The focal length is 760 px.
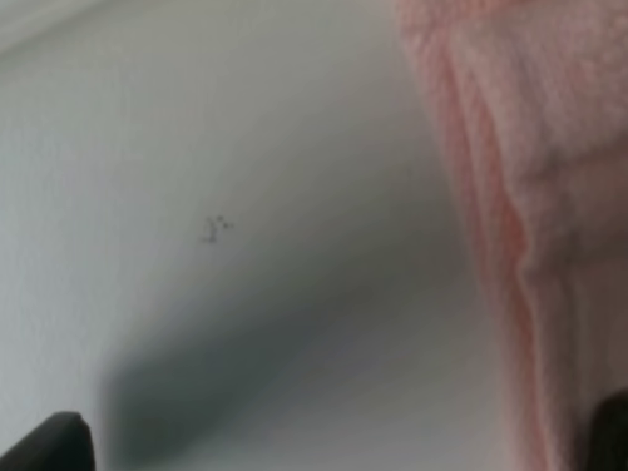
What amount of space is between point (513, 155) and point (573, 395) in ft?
0.135

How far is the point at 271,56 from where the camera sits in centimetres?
10.8

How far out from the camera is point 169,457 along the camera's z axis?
129mm

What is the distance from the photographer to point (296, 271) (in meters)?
0.118

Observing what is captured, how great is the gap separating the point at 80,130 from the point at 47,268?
23 mm

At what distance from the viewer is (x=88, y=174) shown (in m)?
0.113

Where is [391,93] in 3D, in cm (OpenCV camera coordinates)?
(1.1, -2.0, 11.0)

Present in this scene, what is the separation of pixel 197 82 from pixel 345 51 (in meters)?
0.021

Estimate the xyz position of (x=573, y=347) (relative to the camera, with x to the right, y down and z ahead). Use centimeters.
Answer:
(4.1, 1.8, 11.9)

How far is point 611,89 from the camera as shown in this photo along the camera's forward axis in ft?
0.349

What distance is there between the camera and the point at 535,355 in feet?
0.397

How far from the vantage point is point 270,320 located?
4.76 inches

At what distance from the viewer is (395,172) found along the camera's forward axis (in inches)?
4.46

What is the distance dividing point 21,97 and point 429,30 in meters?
0.059

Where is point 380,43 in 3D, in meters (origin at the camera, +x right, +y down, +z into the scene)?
(0.009, -0.027, 0.108)

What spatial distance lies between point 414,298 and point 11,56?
0.226 ft

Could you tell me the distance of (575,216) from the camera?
0.366 ft

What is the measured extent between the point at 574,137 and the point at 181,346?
68mm
